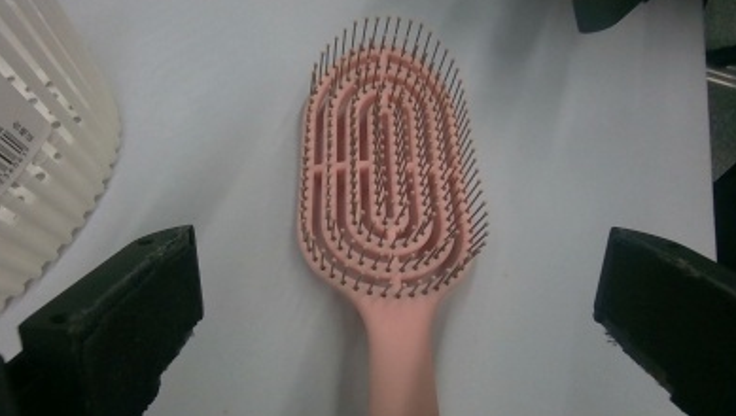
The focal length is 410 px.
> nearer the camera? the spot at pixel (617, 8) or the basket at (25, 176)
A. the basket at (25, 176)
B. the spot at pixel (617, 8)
A
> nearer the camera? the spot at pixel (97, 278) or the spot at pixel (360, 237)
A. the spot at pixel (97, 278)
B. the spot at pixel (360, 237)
A
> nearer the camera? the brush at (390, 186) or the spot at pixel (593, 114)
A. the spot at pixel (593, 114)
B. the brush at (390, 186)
B
